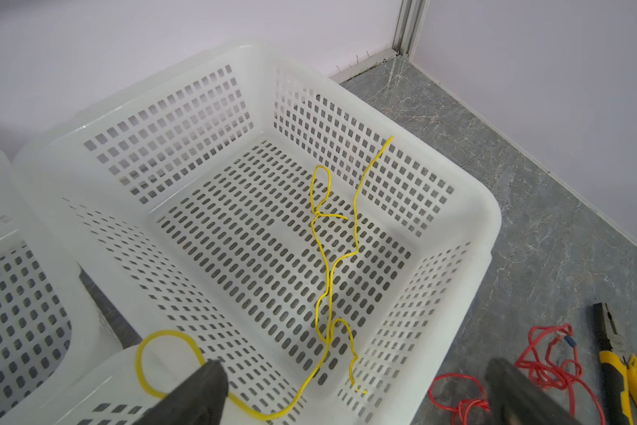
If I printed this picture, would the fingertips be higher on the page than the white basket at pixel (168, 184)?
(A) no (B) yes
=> A
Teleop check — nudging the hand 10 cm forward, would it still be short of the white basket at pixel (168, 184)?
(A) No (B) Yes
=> B
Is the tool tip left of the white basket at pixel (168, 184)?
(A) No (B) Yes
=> A
